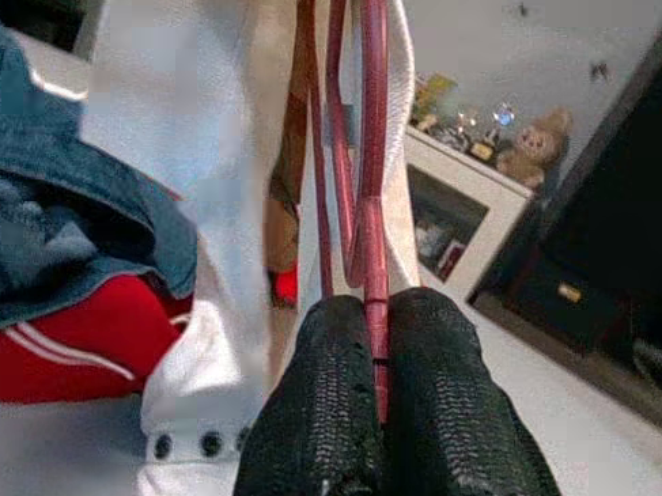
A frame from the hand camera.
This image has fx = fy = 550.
<question>From the camera's point of view, how much farther is the spot at (x=169, y=495) than the spot at (x=291, y=195) (cm)?</question>
<answer>Roughly 3.2 cm.</answer>
<question>Now determine: the spot at (x=64, y=309) or the spot at (x=219, y=248), which is farther from the camera?</question>
<answer>The spot at (x=64, y=309) is further away.</answer>
<question>The spot at (x=27, y=373) vs the spot at (x=456, y=383): is the first one farther from the camera?</question>
<answer>yes</answer>
<question>Please give distance of the spot at (x=456, y=383) from the spot at (x=169, y=495). (Unit: cm)</question>
<answer>The distance is about 21.1 cm.</answer>
<question>What's the depth of the spot at (x=379, y=31) in this frame (cm)?</question>
<answer>Its depth is about 9.5 cm.</answer>
<question>Estimate how far the spot at (x=219, y=248) lies from the spot at (x=291, y=195) in the physical scene. (Unit: cm)</question>
<answer>Around 3.8 cm, point to point.</answer>
<question>Roughly how far is the spot at (x=27, y=373) from the spot at (x=379, y=31) in the actual scene (cm)?</question>
<answer>About 24.0 cm, straight-line.</answer>
